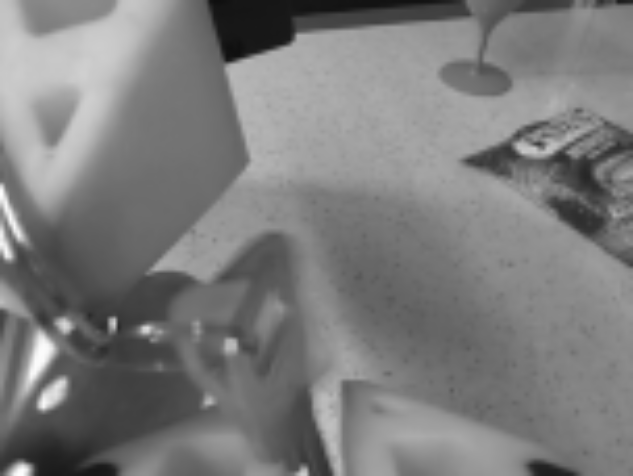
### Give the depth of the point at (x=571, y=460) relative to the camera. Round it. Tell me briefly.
The point at (x=571, y=460) sits about 0.27 m away.

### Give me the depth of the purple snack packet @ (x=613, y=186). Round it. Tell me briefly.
0.38 m.

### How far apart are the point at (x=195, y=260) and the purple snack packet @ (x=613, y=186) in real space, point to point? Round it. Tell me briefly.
Roughly 0.30 m.

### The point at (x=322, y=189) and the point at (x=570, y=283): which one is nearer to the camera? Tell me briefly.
The closer one is the point at (x=570, y=283).

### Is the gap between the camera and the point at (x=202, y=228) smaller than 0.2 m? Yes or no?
No

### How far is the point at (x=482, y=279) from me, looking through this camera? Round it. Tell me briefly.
Maybe 0.35 m.

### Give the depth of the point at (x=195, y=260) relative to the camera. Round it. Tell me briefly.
About 0.36 m from the camera.

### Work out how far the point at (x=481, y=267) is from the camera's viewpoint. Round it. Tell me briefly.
I'd say 0.36 m.

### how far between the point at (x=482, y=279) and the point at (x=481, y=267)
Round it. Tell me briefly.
Approximately 0.01 m.

